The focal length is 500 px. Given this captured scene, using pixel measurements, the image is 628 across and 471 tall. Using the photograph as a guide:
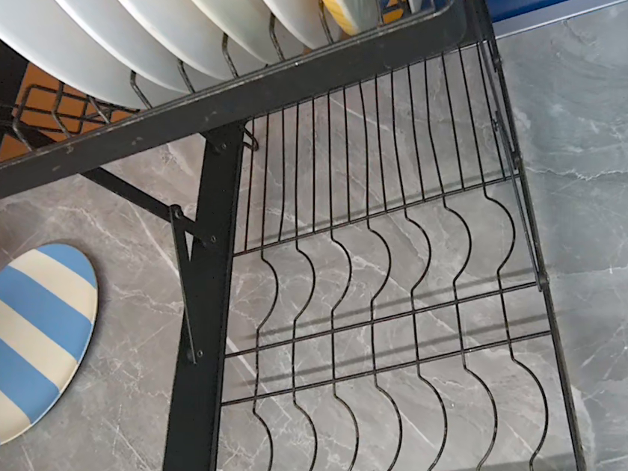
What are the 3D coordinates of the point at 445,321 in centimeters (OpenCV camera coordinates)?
(10.8, 6.5, 39.7)

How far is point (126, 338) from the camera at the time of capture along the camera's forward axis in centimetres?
56.9

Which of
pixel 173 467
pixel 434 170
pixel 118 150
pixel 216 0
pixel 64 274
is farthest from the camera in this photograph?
pixel 64 274

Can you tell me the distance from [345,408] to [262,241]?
174 mm

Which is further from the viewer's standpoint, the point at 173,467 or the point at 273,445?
the point at 273,445

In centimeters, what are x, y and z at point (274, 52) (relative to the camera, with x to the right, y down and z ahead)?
(-1.4, -7.4, 23.1)

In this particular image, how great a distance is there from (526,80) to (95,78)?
36.2cm

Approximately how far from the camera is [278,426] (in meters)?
0.441

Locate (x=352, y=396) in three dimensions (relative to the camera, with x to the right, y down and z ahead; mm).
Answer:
(35, 123, 416)

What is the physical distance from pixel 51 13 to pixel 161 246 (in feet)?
1.286

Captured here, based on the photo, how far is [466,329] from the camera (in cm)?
38.5

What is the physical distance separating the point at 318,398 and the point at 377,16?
11.88 inches

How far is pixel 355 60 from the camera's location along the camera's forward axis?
0.214 meters

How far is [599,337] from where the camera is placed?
1.083ft

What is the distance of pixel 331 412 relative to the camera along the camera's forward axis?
0.419 m

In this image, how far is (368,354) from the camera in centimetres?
42.1

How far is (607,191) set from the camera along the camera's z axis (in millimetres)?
366

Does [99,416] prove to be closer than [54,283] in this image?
Yes

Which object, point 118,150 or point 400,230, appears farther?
point 400,230

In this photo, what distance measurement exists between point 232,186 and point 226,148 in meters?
0.038

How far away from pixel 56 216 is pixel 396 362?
49.2 cm

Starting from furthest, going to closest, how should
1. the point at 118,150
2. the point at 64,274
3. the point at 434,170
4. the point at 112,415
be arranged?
1. the point at 64,274
2. the point at 112,415
3. the point at 434,170
4. the point at 118,150

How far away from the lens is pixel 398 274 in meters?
0.436
